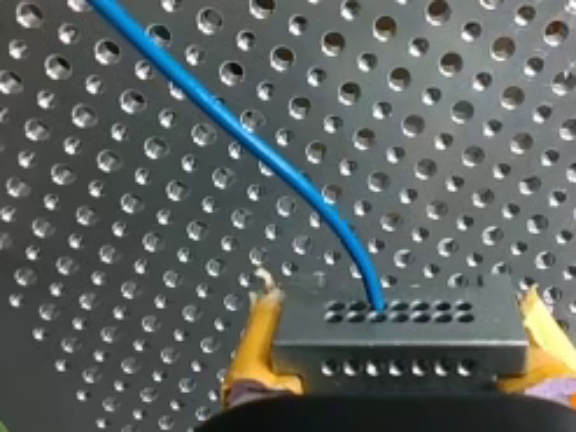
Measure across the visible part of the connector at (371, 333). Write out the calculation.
True size ≈ 4.0 cm
Edge pixels: (278, 331), (523, 337)
Apparent size = sqrt((523 - 278)^2 + (337 - 331)^2) = 245 px
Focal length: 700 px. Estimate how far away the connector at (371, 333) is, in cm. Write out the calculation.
Distance = focal length * true size / apparent size = 700 * 4.0 / 245 = 11.4 cm
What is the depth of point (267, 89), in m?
0.272
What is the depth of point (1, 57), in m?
0.258
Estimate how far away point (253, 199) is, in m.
0.292
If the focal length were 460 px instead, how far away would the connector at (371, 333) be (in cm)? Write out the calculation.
Distance = focal length * true size / apparent size = 460 * 4.0 / 245 = 7.5 cm
